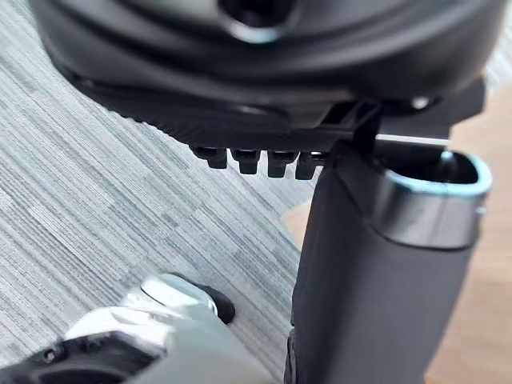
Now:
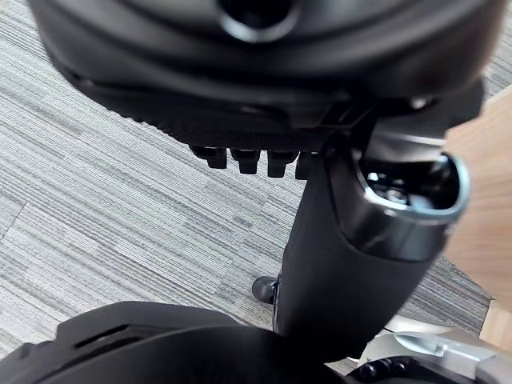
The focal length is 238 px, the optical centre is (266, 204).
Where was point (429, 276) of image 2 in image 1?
hidden
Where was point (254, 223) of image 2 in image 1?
[181, 224]
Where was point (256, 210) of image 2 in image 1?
[186, 212]
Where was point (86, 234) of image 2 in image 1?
[3, 187]
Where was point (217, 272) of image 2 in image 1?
[128, 260]
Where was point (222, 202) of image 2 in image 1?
[155, 197]
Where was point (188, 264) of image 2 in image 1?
[101, 245]
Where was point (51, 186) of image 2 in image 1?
out of view
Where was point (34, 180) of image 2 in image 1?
out of view
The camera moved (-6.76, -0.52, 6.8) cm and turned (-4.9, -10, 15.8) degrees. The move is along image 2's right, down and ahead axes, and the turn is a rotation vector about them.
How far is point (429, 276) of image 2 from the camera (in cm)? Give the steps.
Same point in image 1: hidden, so can't triangulate
Depth by eye ≈ 58.6 cm
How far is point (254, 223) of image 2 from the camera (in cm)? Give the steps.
Same point in image 1: (181, 224)
Lens distortion: small
With the camera's turn undone = (181, 224) rotated by (4.9, 10, -15.8) degrees = (231, 219)
Parallax in x = 231 - 254 = -23 px
Pixels from centre = 231 - 266 = -35 px
Depth = (focal length * move right - pixels from centre * move ahead) / parallax = (238 * (-6.76) - (-35) * 6.8) / (-23) = (-1608.88 - (-238)) / (-23) = -1370.88 / (-23) = 59.6 cm
